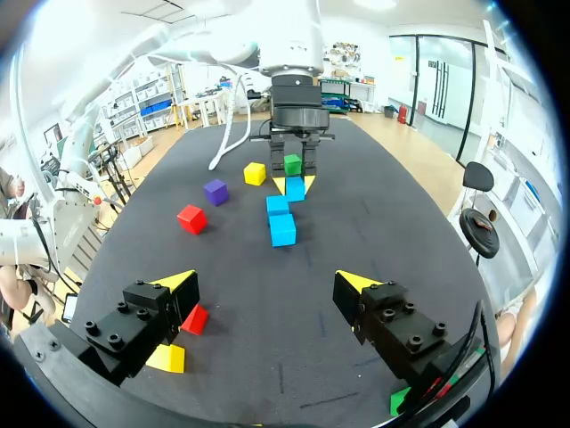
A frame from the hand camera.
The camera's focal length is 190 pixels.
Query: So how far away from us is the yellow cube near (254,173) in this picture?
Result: 337 mm
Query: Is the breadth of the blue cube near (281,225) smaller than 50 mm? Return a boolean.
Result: true
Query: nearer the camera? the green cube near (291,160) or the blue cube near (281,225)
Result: the blue cube
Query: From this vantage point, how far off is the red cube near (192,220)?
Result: 252 mm
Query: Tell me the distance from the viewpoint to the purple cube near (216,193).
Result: 304 mm
